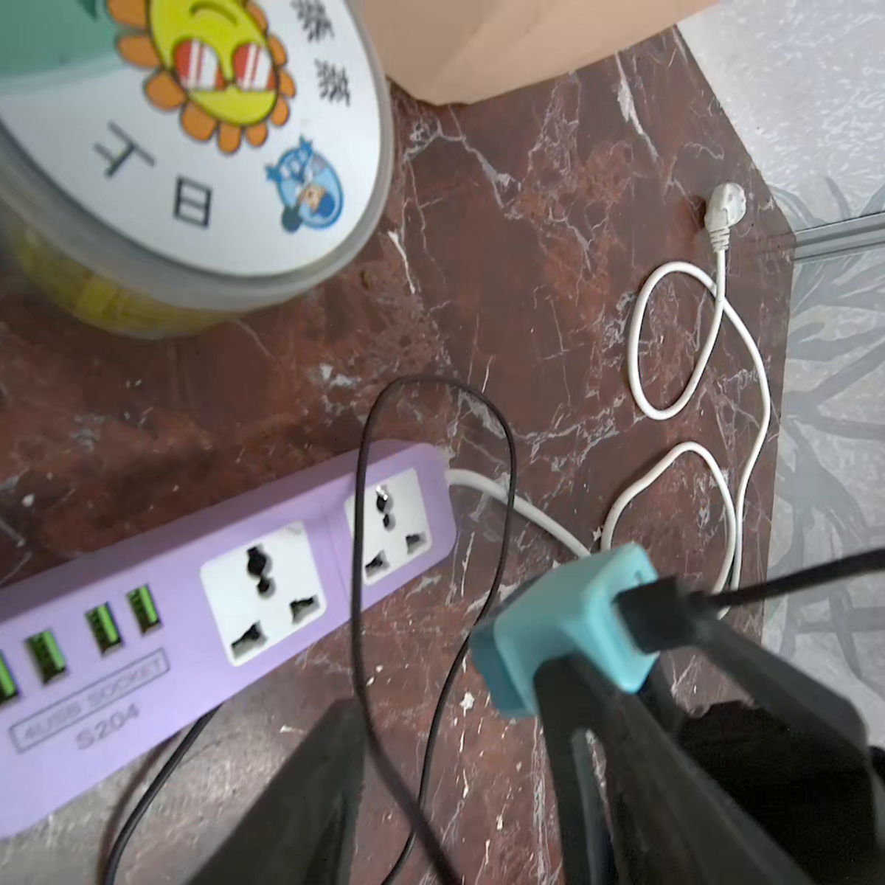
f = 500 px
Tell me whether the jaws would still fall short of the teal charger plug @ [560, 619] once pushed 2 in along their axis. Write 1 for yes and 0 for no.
0
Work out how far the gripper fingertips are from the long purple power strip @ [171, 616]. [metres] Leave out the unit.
0.101
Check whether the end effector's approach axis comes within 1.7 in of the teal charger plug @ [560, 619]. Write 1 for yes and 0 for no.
1
